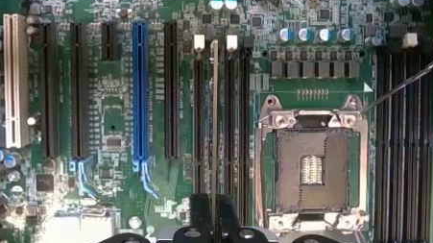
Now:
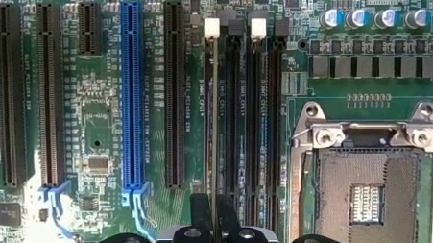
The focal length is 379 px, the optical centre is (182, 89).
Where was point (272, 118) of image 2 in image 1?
[242, 107]
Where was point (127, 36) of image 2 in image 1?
[137, 47]
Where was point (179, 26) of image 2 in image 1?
[175, 40]
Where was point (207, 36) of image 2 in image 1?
[196, 47]
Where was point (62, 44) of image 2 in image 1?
[88, 53]
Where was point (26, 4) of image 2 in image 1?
[60, 23]
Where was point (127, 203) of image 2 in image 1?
[137, 169]
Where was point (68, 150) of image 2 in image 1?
[91, 132]
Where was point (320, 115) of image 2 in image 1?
[277, 105]
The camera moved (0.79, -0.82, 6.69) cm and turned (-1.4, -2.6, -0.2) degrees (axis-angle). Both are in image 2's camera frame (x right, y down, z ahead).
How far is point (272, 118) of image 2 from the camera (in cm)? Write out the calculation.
Match in image 1: (242, 107)
Lens distortion: small
With the camera's turn undone = (242, 107) rotated by (1.4, 2.6, 0.2) degrees = (260, 98)
Shift in y = 98 - 118 = -20 px
Pixels from centre = 98 - 89 = 9 px
Depth = (focal length * move down - pixels from centre * move ahead) / shift = (379 * (-0.82) - 9 * 6.69) / (-20) = (-310.78 - 60.21) / (-20) = -370.99 / (-20) = 18.5 cm
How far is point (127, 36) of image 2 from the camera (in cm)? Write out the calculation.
Match in image 1: (137, 47)
Lens distortion: small
With the camera's turn undone = (137, 47) rotated by (1.4, 2.6, 0.2) degrees = (154, 38)
Shift in x = 154 - 127 = 27 px
Pixels from centre = 154 - 182 = -28 px
Depth = (focal length * move right - pixels from centre * move ahead) / shift = (379 * 0.79 - (-28) * 6.69) / 27 = (299.41 - (-187.32)) / 27 = 486.73 / 27 = 18.0 cm
